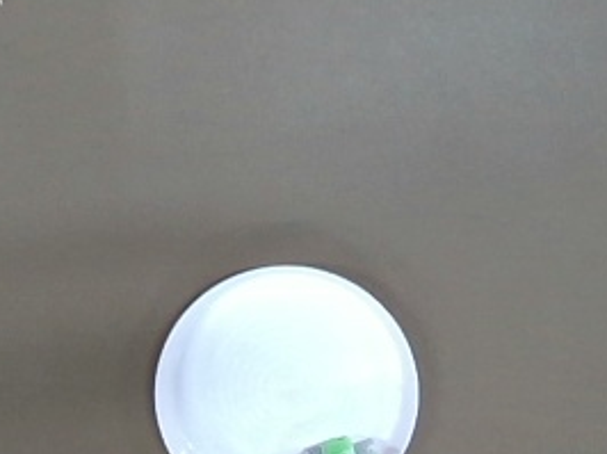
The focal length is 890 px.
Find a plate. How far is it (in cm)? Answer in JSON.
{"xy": [288, 359], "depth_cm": 62.5}
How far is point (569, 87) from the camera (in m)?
0.61
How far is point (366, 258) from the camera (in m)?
0.62
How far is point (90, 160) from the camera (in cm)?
62.2
